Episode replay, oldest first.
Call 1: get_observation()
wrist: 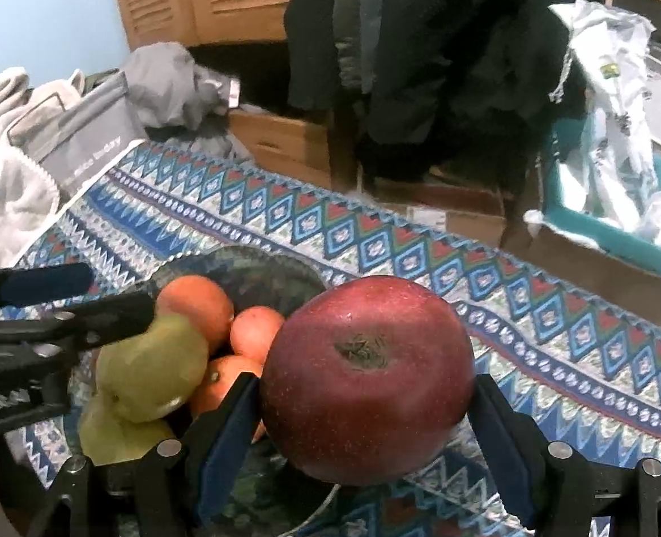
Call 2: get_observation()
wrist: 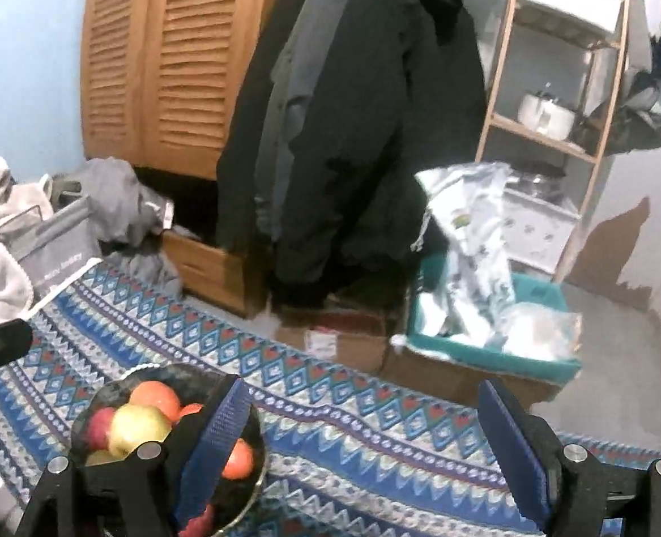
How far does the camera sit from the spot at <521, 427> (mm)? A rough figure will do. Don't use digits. seventy-three millimetres
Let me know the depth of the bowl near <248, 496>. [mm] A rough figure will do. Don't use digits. two hundred seventy-three millimetres
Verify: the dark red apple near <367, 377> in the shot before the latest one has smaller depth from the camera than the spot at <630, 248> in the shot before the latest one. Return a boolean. true
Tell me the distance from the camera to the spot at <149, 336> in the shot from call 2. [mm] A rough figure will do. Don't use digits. four hundred eighty-six millimetres
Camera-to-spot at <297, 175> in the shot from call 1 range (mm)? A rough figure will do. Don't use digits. eight hundred ninety-two millimetres
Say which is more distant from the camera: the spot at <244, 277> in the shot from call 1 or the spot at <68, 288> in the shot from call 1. the spot at <244, 277> in the shot from call 1
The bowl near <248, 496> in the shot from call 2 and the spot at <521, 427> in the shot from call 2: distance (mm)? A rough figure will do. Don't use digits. two hundred ninety-four millimetres
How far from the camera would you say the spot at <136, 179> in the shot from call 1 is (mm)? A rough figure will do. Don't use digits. four hundred forty-eight millimetres
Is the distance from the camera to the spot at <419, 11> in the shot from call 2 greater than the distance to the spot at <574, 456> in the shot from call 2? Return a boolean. true
